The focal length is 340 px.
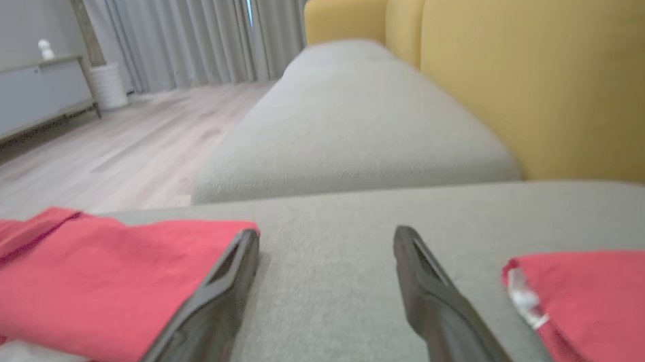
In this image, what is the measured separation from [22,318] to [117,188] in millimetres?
1416

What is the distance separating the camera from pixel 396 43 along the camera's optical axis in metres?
1.869

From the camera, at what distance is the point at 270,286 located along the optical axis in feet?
0.790

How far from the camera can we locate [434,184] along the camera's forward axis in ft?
1.684

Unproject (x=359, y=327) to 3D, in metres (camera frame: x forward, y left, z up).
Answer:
(0.198, -0.023, -0.090)

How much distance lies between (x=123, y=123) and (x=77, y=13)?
3.510ft

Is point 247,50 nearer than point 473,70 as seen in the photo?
No

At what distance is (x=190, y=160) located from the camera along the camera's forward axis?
162.2 cm

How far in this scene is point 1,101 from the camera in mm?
1896

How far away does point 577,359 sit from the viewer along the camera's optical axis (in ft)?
0.514

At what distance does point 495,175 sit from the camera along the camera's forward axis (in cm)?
51.9

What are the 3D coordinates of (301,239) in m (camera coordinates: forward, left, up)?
(0.297, 0.018, -0.052)

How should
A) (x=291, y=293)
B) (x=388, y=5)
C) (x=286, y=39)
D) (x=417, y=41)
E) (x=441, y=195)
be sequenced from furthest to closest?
(x=286, y=39), (x=388, y=5), (x=417, y=41), (x=441, y=195), (x=291, y=293)

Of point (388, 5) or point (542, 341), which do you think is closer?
point (542, 341)

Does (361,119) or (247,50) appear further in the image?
(247,50)

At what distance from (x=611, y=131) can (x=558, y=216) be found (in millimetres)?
233

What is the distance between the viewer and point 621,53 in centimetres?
40.2

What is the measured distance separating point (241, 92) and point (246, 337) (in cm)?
305.6

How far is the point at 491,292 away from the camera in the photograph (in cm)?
21.7

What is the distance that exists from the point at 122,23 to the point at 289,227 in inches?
154.78

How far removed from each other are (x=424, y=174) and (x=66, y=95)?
2.773m

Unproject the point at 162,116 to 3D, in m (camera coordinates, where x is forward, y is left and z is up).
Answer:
(2.524, 1.180, 0.476)

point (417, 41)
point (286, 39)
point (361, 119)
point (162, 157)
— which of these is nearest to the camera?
point (361, 119)
